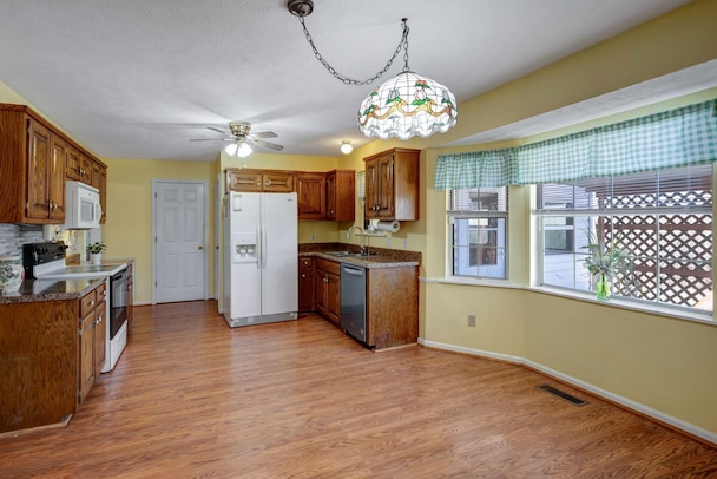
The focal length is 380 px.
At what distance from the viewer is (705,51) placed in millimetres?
1968

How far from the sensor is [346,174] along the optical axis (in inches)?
221

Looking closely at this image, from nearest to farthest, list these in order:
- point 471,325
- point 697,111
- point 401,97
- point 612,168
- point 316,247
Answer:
point 401,97
point 697,111
point 612,168
point 471,325
point 316,247

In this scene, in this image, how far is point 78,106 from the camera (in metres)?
3.52

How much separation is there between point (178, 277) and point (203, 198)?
138 cm

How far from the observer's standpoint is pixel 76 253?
4.50 m

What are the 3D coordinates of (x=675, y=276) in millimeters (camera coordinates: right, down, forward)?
(2168, 256, 2676)

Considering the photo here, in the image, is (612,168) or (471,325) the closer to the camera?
(612,168)

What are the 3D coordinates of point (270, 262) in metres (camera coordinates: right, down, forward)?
(-1.16, 0.30, 5.04)

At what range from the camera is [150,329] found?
15.5 feet

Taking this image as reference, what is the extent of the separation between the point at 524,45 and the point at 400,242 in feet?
8.36

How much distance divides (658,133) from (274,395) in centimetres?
328

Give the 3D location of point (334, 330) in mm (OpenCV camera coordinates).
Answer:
(-303, 1136, 4759)

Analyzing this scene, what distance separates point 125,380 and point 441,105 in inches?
129

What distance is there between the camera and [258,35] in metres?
2.28

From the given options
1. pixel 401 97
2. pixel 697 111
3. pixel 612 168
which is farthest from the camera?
pixel 612 168

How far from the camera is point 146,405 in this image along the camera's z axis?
110 inches

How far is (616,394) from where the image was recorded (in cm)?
286

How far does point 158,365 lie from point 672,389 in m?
4.07

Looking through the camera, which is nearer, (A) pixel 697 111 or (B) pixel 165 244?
(A) pixel 697 111

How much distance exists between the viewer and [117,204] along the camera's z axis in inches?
234

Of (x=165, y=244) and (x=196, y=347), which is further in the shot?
(x=165, y=244)

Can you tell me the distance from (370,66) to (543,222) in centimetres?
212
